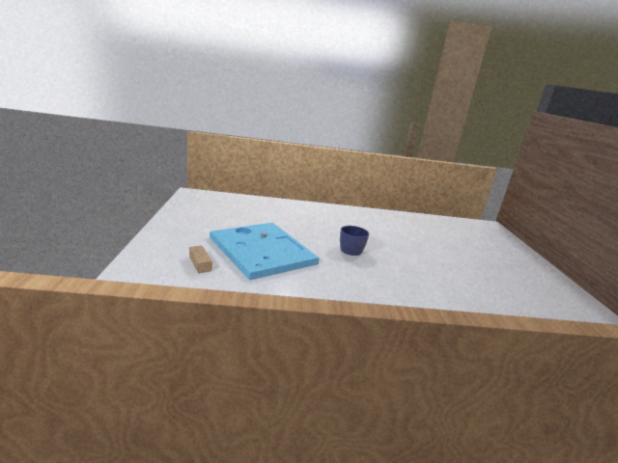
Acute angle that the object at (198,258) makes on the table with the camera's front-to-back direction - 32°
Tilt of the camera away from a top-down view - 66°
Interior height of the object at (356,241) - 2.0 inches
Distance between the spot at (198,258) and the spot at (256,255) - 4.8 inches
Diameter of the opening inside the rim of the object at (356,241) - 2.5 inches
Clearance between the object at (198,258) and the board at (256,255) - 1.8 inches
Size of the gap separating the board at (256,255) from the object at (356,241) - 3.4 inches
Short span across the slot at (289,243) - 1.3 inches
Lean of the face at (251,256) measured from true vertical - 90°
